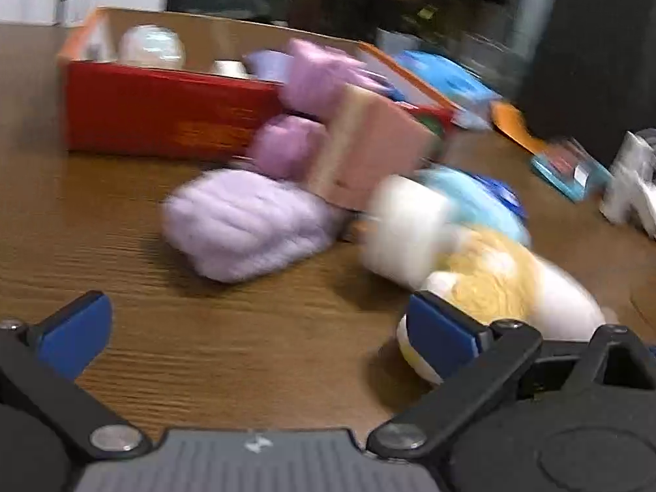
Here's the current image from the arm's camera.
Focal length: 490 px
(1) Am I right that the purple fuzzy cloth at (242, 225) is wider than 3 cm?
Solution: Yes
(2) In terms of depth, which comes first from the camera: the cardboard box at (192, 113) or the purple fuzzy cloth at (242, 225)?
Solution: The closer one is the purple fuzzy cloth.
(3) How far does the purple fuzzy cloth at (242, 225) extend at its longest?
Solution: Approximately 89 mm.
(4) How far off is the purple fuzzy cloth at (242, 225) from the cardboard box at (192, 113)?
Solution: About 128 mm, straight-line.
